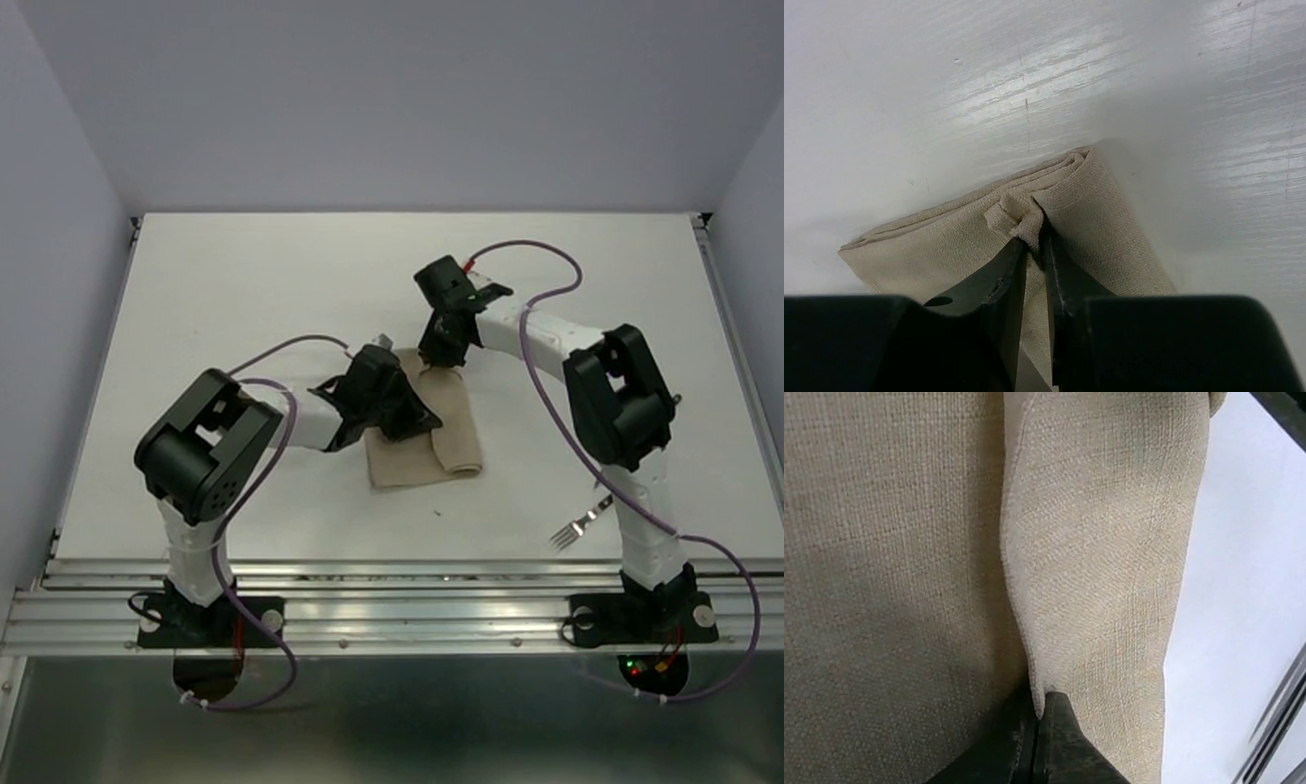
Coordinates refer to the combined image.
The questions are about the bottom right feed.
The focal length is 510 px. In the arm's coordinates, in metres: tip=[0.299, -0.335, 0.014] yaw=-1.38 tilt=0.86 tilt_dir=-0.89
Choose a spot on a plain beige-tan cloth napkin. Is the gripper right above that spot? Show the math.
Plain beige-tan cloth napkin: at (810, 520)
Where the gripper would land: (1028, 692)
Offset right in the image ≈ -0.050 m
Offset up in the image ≈ 0.064 m
Image right, in the arm's axes = (cos(yaw), sin(yaw)) = (cos(-1.38), sin(-1.38)) = (0.190, -0.982)
Image up, in the arm's axes = (-sin(yaw), cos(yaw)) = (0.982, 0.190)
Move = offset right × image right + offset up × image up = -0.050 × (0.190, -0.982) + 0.064 × (0.982, 0.190) = (0.053, 0.061) m
Target = tip + move = (0.299, -0.335) + (0.053, 0.061) = (0.352, -0.274) m
Length of the move = √(0.053² + 0.061²) = 0.081 m
Lined up (within 0.02 m)? 0.081 ≥ 0.02, so no
